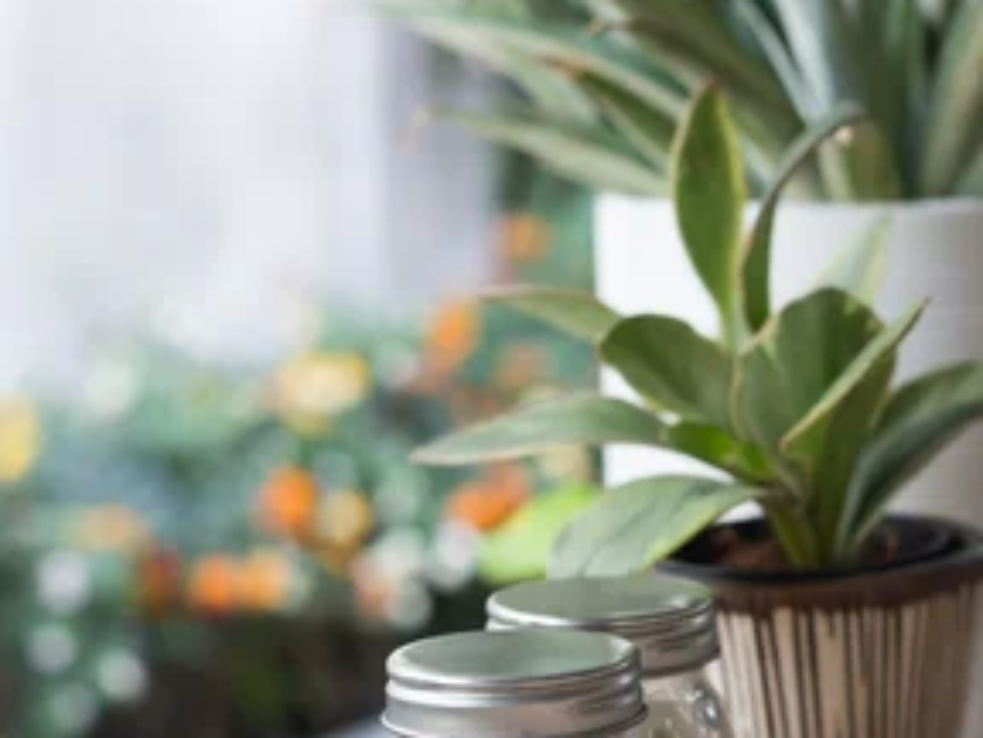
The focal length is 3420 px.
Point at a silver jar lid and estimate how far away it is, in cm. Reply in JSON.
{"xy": [513, 688], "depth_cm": 71.9}
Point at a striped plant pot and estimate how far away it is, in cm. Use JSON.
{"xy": [851, 698], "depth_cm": 91.2}
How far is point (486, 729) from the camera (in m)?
0.722
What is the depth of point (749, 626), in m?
0.909
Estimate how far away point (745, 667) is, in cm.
91.7
